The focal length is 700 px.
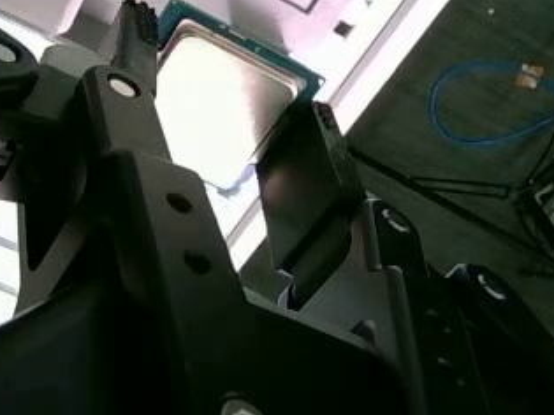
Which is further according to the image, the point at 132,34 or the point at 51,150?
the point at 132,34

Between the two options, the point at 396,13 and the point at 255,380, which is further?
the point at 396,13

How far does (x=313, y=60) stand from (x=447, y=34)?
1008mm

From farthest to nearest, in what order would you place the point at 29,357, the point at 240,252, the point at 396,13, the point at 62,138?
the point at 240,252
the point at 396,13
the point at 62,138
the point at 29,357

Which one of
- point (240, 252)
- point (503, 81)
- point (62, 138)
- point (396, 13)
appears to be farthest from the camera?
point (503, 81)

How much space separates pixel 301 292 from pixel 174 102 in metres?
0.047

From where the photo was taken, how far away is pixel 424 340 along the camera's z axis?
0.095 meters

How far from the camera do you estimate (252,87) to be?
0.144m

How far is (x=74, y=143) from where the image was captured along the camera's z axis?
0.336 feet

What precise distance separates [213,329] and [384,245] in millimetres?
48

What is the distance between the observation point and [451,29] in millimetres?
1331

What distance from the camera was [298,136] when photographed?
149mm

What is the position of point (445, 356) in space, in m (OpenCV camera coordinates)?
(0.021, 0.019, 0.094)

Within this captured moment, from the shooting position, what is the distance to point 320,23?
0.384 m

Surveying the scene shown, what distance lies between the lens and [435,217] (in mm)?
1596

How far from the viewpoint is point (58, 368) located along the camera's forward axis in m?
0.068

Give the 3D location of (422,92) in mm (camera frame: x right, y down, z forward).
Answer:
(284, -229, 1410)

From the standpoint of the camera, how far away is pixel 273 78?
144 millimetres

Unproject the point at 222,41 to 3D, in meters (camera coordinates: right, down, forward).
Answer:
(-0.011, -0.033, 0.138)

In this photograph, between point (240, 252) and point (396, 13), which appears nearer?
point (396, 13)

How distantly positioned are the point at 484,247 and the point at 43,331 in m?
1.670

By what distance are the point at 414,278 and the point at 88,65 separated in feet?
0.210
